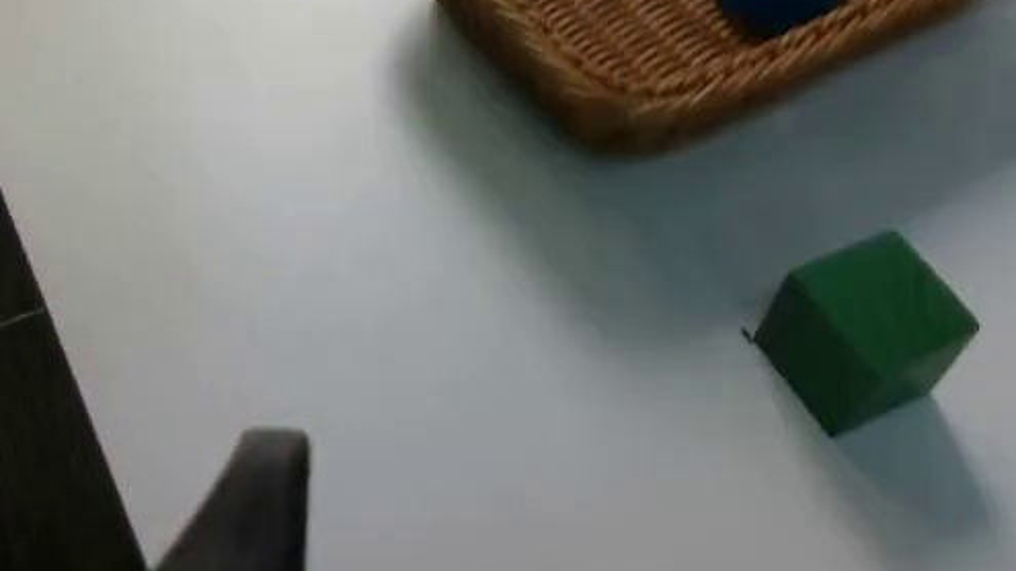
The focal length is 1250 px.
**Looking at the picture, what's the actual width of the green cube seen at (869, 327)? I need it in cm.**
That'd be about 6.8 cm.

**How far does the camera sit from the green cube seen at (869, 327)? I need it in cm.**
Around 44.9 cm.

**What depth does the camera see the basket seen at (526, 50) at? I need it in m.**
It's roughly 0.514 m from the lens.

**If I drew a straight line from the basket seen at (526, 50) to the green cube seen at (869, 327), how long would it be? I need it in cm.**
roughly 16.8 cm

